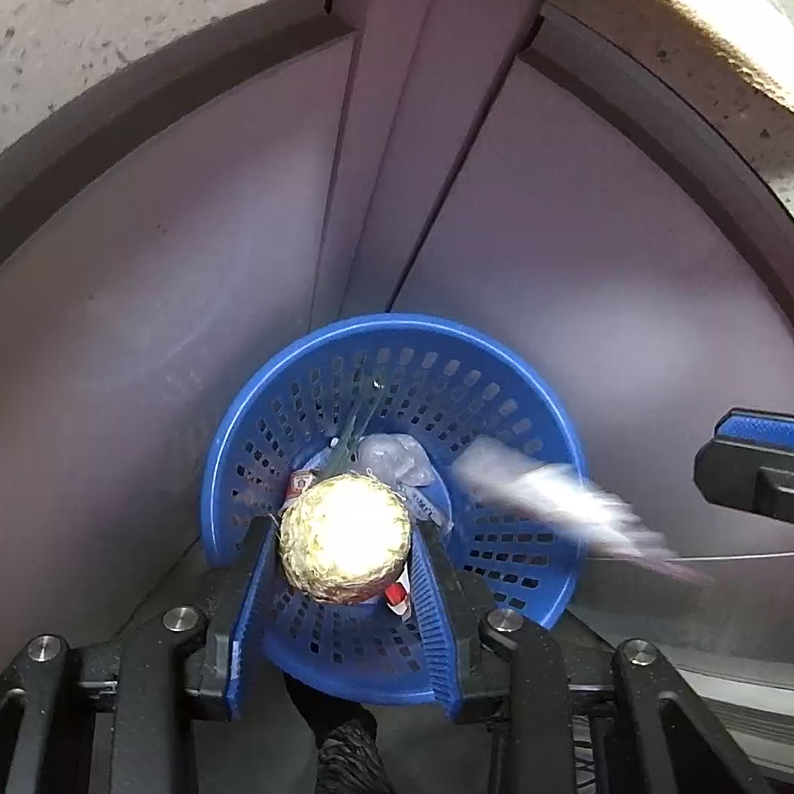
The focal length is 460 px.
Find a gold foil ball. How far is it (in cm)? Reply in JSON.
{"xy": [344, 536], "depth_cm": 10.8}
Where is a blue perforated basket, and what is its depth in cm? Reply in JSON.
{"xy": [456, 387], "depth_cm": 35.9}
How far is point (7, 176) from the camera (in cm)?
6.7
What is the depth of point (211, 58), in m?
0.092
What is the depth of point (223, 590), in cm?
8.7
